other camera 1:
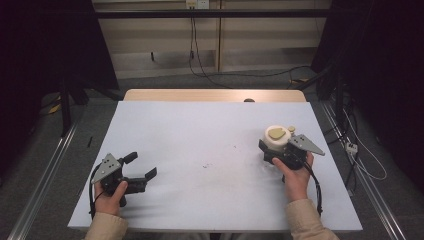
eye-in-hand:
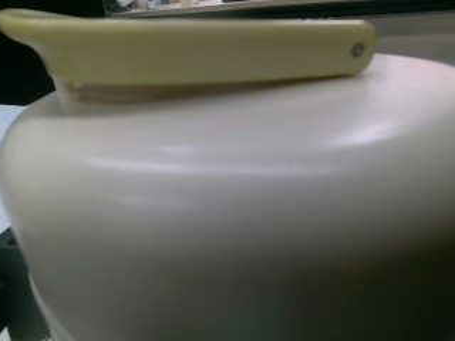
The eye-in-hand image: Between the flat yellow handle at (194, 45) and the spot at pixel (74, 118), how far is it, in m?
I get 0.030 meters.

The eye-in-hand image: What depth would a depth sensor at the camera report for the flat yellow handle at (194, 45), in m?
0.062 meters or so.

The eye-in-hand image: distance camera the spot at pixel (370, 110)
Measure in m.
0.062 meters from the camera.

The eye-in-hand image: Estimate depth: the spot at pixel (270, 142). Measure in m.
About 0.055 meters from the camera.

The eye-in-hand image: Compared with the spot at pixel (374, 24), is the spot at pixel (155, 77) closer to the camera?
yes

